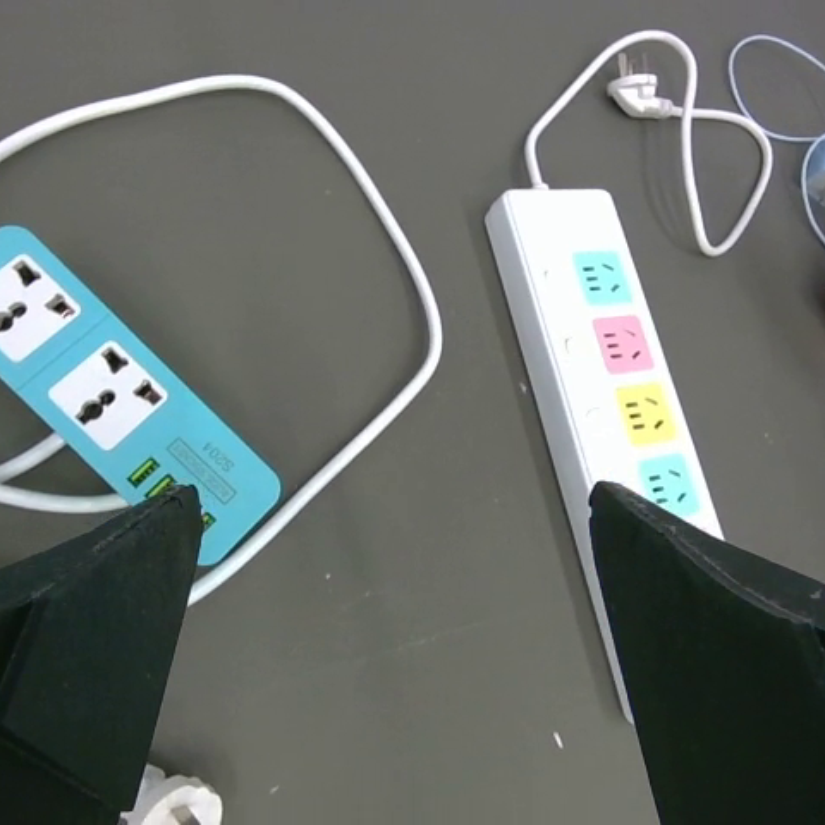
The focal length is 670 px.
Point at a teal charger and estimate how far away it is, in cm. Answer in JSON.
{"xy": [7, 296], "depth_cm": 26.5}
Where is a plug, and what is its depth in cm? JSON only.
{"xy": [633, 90], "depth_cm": 46.7}
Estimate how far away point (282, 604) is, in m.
0.308
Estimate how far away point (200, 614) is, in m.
0.295
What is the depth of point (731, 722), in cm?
8.7
